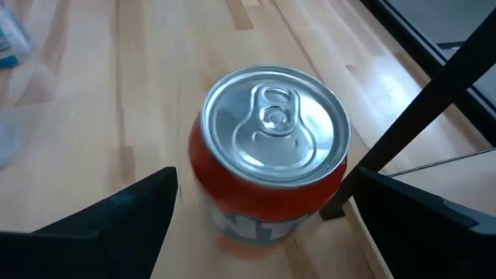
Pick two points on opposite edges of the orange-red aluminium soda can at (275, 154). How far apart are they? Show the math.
Real size ≈ 5.8 cm
Opposite edges: (198, 181), (349, 129)
Size in the image = √((349 − 198)² + (181 − 129)²) = 160 px
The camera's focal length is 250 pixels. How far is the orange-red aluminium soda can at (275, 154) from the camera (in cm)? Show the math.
Depth = focal length × real size ÷ size in the image = 250 × 5.8 ÷ 160 = 9.1 cm
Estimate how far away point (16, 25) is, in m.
0.246
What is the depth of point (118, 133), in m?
0.222
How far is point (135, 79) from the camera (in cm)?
25.8
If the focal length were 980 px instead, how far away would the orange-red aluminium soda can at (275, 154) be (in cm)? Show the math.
Depth = focal length × real size ÷ size in the image = 980 × 5.8 ÷ 160 = 35.5 cm
